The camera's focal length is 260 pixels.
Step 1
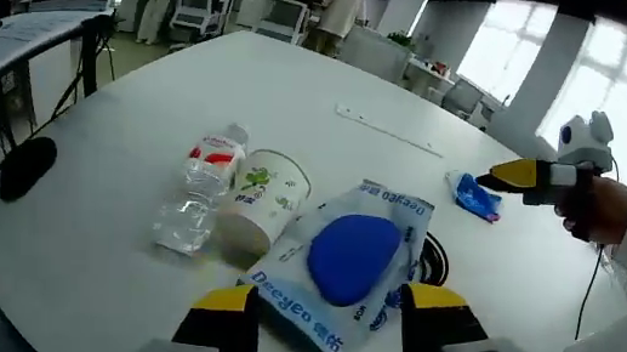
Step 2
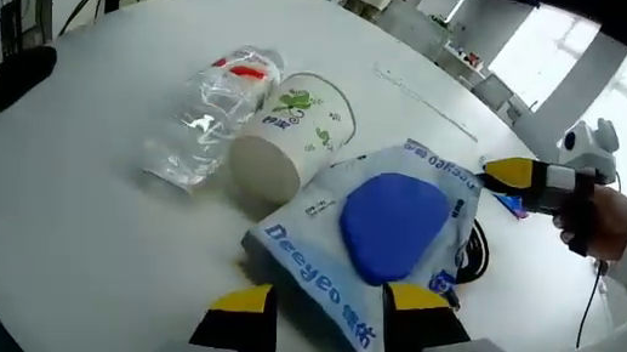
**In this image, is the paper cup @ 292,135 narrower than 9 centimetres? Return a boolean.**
true

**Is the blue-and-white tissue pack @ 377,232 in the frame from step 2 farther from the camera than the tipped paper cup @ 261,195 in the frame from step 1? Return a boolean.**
false

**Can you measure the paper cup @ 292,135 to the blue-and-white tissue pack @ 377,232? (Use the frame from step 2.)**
approximately 8.7 centimetres

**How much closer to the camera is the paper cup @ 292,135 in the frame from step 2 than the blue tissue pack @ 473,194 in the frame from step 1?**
32.6 centimetres

